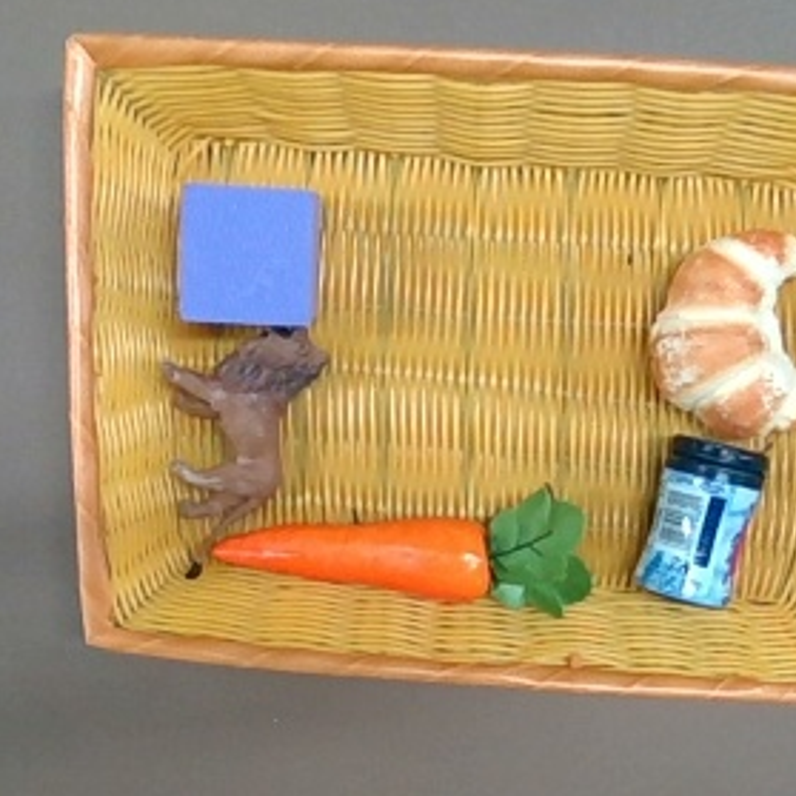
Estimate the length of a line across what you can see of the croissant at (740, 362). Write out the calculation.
True size ~ 9.4 cm
Opposite edges: (713, 242), (757, 437)
Size in pixels = sqrt((757 - 713)**2 + (437 - 242)**2) = 200 px
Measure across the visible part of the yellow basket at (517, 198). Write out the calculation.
True size ~ 28.3 cm
Opposite edges: (481, 681), (509, 54)
Size in pixels = sqrt((509 - 481)**2 + (681 - 54)**2) = 628 px
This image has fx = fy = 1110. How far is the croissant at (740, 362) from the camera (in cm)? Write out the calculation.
Distance = focal length * true size / size in pixels = 1110 * 9.4 / 200 = 52.2 cm
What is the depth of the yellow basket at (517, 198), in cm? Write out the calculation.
Distance = focal length * true size / size in pixels = 1110 * 28.3 / 628 = 50.0 cm
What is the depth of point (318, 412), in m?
0.569
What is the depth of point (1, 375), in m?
0.575
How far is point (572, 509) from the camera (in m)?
0.537
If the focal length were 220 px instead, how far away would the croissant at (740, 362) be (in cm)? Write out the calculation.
Distance = focal length * true size / size in pixels = 220 * 9.4 / 200 = 10.3 cm
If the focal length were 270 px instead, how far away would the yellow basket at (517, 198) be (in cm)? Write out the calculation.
Distance = focal length * true size / size in pixels = 270 * 28.3 / 628 = 12.2 cm
